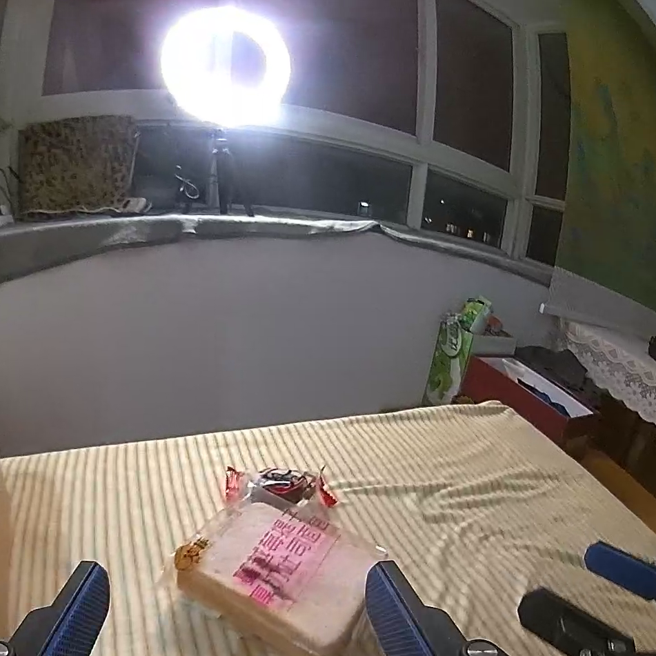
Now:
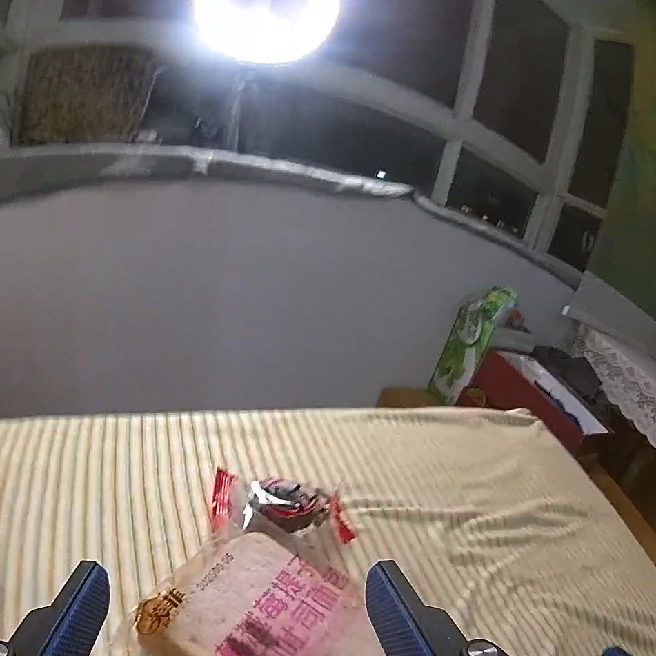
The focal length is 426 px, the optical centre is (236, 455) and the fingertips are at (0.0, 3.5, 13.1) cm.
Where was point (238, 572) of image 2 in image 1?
[247, 528]
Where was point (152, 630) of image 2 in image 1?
[186, 566]
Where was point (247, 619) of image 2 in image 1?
[254, 553]
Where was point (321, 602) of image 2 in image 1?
[309, 538]
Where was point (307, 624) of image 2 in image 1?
[299, 552]
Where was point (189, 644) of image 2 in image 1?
[213, 574]
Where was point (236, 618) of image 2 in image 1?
[246, 553]
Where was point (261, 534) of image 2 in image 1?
[262, 503]
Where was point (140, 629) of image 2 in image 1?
[178, 566]
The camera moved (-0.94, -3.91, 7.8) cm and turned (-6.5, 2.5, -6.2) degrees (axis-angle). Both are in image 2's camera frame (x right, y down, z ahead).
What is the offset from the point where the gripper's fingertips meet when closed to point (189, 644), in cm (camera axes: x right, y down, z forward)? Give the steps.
In image 1: (213, 574)
Lens distortion: too large to triangulate
Estimated depth ≈ 15.7 cm
Right of the camera ≈ -1.9 cm
Down from the camera ≈ 7.5 cm
From the fingertips = (right, down, depth) - fingertips = (-1.9, 7.5, 15.7) - (0.0, 3.5, 13.1) = (-1.9, 4.0, 2.6) cm
Would the fingertips close on that exact spot? no
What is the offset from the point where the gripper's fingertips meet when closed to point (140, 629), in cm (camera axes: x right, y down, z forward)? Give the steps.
In image 1: (178, 566)
Lens distortion: too large to triangulate
Estimated depth ≈ 16.1 cm
Right of the camera ≈ -4.0 cm
Down from the camera ≈ 7.1 cm
From the fingertips = (right, down, depth) - fingertips = (-4.0, 7.1, 16.1) - (0.0, 3.5, 13.1) = (-4.0, 3.6, 3.0) cm
Would the fingertips close on that exact spot? no
